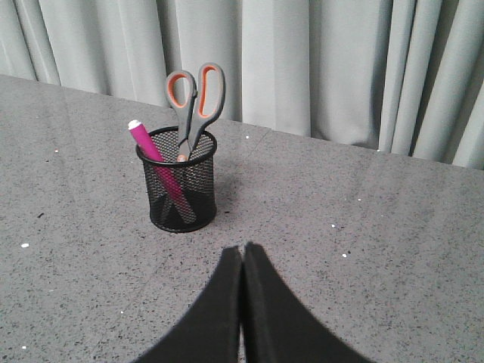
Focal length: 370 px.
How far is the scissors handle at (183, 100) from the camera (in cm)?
42.1
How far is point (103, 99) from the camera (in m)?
0.749
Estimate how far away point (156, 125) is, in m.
0.656
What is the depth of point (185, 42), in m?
0.642
